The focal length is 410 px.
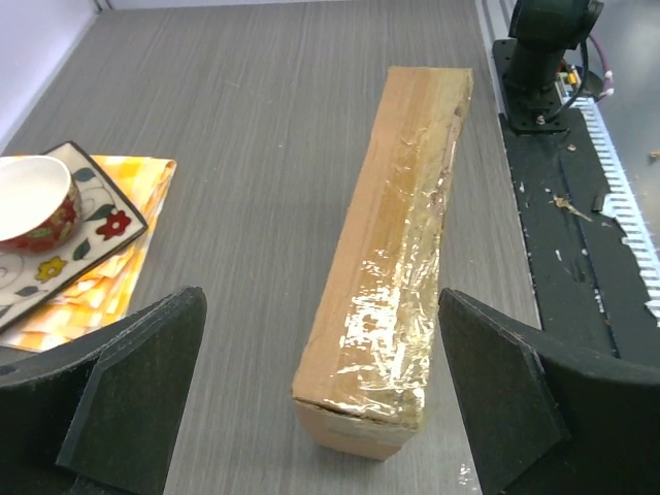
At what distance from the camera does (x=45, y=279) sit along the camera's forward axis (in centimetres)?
43.4

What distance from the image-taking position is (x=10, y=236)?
391 millimetres

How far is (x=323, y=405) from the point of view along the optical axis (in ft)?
0.614

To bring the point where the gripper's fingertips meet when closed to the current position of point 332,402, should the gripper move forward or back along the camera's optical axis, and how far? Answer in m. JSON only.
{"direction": "forward", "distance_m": 0.038}

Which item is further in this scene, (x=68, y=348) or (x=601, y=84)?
(x=601, y=84)

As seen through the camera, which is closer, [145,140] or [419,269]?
[419,269]

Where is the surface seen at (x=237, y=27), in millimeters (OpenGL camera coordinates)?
(-166, 396, -715)

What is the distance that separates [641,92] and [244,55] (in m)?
0.586

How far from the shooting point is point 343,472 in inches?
13.06

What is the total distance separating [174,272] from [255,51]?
1.386 feet

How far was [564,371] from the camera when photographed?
0.075m

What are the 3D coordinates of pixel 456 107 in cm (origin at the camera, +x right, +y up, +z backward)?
(8.8, 9.9, -28.2)

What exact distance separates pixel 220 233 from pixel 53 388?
1.364ft

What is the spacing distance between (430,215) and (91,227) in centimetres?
41.1

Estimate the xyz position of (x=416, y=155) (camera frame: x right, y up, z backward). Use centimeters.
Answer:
(5.6, 6.2, -26.6)

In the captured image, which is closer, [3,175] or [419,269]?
[419,269]

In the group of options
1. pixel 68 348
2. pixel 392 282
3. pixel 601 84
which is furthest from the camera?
pixel 601 84

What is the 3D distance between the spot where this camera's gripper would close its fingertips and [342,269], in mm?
79

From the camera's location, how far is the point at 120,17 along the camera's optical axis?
0.776 meters

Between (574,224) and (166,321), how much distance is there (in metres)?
0.456

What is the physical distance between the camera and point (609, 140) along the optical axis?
50.0 centimetres

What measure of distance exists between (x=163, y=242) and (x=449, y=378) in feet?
1.131

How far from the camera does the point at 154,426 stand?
10.6 centimetres

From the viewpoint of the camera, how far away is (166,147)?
56.0 centimetres

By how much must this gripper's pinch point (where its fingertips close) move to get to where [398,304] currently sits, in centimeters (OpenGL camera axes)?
(3.9, -1.0, -6.3)

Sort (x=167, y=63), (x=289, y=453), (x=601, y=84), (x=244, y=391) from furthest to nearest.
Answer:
(x=167, y=63)
(x=601, y=84)
(x=244, y=391)
(x=289, y=453)

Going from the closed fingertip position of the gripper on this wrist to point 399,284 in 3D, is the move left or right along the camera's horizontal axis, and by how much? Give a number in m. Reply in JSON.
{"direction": "right", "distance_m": 0.040}
